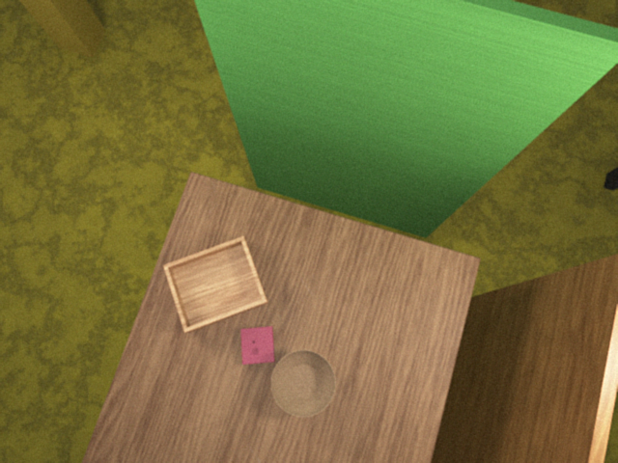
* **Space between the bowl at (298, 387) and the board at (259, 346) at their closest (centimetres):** 2
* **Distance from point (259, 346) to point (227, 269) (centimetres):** 16
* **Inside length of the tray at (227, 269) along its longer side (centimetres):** 15
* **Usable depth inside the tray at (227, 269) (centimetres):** 3
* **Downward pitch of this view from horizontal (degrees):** 78
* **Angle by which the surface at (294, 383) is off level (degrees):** 0
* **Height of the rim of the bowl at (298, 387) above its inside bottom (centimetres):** 4
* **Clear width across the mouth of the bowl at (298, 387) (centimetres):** 12
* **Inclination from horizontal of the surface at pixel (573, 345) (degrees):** 90
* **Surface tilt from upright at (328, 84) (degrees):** 0
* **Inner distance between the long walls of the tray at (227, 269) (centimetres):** 12
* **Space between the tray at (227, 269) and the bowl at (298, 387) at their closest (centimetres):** 10
